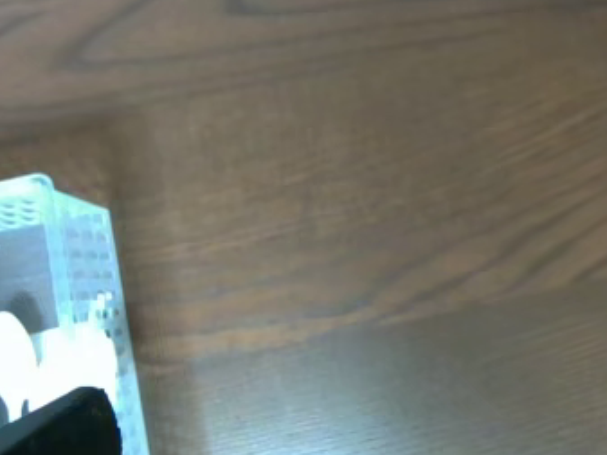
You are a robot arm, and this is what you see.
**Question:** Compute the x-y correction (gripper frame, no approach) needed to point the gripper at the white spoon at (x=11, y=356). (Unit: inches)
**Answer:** Move the gripper 10.2 inches left and 7.3 inches down.

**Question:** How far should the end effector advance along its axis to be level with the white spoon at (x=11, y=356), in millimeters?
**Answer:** 256 millimeters along the approach axis.

